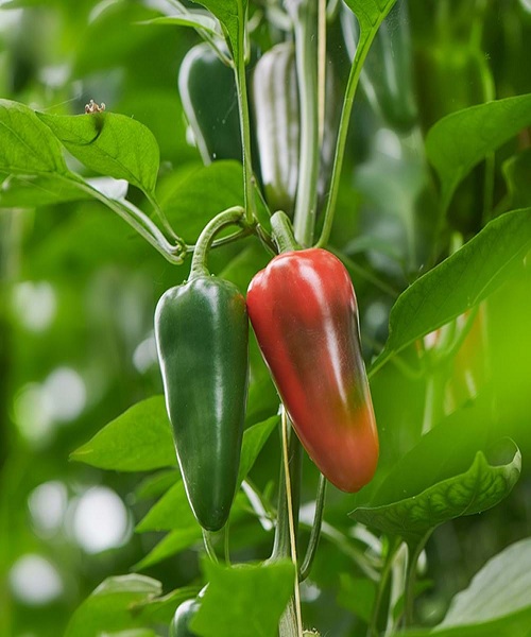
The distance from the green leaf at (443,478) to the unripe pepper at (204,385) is 11.5 centimeters.
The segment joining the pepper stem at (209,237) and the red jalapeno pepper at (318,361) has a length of 6.2 centimeters.
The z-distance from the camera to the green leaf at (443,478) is 53.3 centimeters.
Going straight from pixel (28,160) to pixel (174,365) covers 11.0 centimeters.
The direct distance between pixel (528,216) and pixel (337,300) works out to 8.4 centimeters.
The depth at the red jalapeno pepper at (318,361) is 47.4 centimeters.
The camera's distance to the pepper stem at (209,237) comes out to 50.0 centimeters.
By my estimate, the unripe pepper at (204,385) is 46.6 centimeters from the camera.
